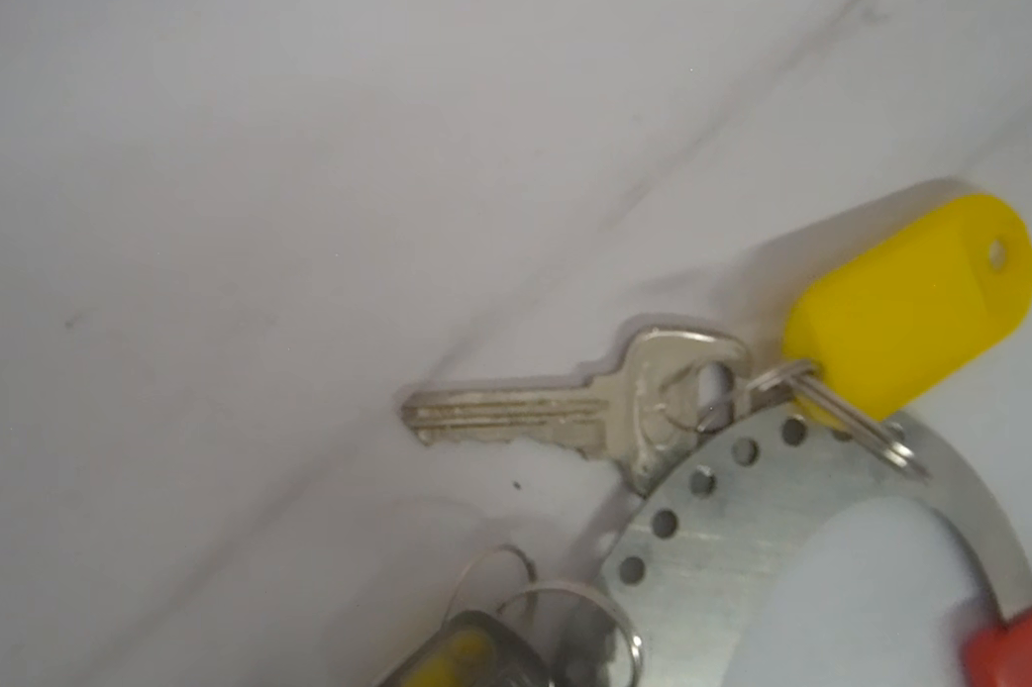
> A lid slides in horizontally and hides the yellow tag @ 897,319 only after hiding the metal key @ 627,418. From which side of the image does it enter: right or left?
left
> If a tool sweeps the metal key @ 627,418 rightward in the camera image, does the metal key @ 627,418 get closer to the yellow tag @ 897,319?
yes
